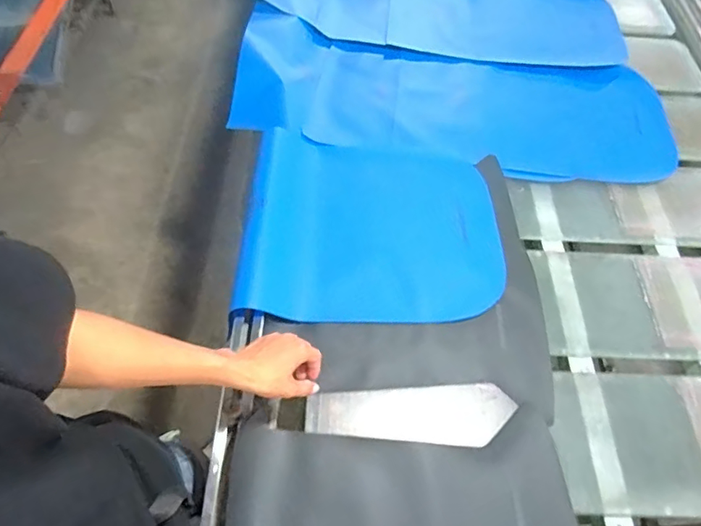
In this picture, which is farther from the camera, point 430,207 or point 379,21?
point 379,21

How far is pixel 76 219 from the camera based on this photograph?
1.925 metres

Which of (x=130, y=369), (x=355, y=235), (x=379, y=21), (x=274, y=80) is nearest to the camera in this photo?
(x=130, y=369)

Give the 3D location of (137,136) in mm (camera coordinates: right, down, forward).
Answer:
(-957, -569, 2217)

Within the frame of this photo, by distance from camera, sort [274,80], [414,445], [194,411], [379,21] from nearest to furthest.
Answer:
[414,445], [274,80], [379,21], [194,411]

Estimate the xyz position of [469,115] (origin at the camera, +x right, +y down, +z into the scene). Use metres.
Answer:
(0.260, -0.322, 1.076)

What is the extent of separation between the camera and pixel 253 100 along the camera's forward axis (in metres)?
1.047

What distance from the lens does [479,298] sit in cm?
82.8

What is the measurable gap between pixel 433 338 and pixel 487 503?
24.7cm

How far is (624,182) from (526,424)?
0.583 m

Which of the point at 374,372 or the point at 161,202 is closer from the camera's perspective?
the point at 374,372

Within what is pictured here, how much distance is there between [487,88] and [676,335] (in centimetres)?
65.2

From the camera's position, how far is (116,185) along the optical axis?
2047 millimetres

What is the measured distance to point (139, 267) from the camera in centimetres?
179.9

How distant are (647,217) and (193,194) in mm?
1629

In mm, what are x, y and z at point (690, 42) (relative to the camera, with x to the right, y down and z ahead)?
(904, -587, 1310)

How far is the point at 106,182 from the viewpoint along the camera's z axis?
2.045 m

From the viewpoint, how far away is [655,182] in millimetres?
1012

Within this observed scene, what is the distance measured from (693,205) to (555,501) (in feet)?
2.272

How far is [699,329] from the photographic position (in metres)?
0.832

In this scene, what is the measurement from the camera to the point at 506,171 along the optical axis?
0.997m

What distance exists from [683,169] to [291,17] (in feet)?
3.114
